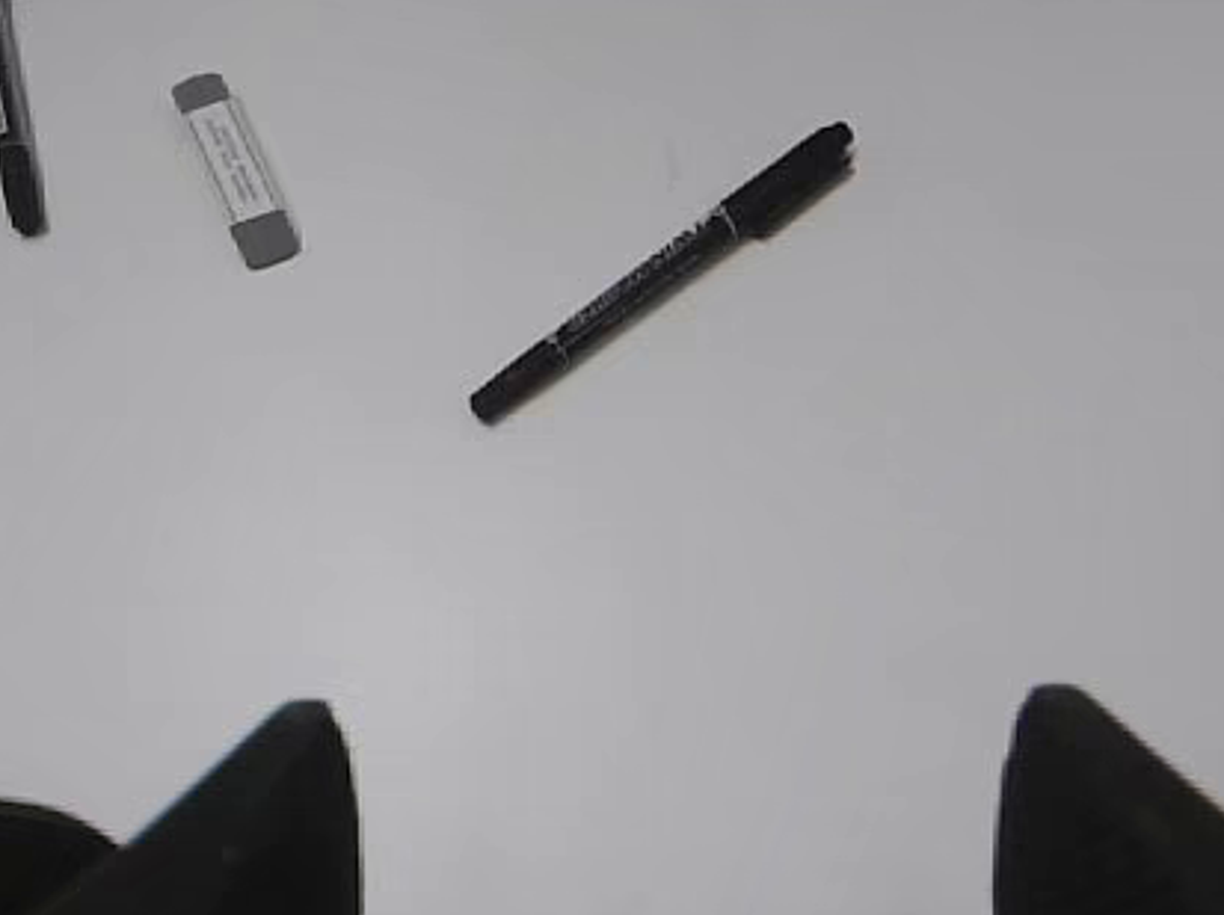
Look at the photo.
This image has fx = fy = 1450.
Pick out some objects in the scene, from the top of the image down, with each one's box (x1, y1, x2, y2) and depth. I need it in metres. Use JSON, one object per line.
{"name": "gray eraser", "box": [172, 74, 299, 269], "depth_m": 0.401}
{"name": "black marker pen", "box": [471, 124, 854, 423], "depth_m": 0.403}

